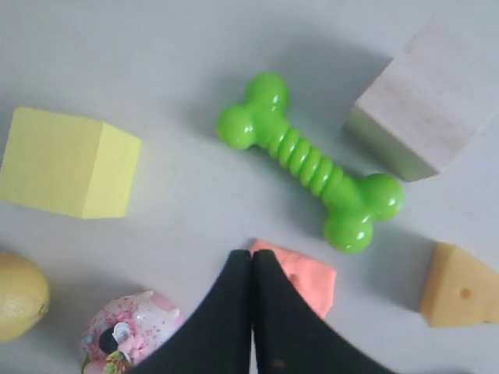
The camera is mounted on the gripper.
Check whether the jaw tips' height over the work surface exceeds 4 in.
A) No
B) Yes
B
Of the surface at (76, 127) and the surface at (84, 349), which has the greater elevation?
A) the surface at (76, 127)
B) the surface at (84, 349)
A
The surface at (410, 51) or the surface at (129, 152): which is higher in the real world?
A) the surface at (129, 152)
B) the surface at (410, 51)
B
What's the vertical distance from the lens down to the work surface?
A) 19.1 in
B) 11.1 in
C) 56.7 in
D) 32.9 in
B
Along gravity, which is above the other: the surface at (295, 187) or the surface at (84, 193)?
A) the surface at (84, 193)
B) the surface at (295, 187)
A
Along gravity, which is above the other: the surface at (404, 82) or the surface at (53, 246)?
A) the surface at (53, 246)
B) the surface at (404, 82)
B
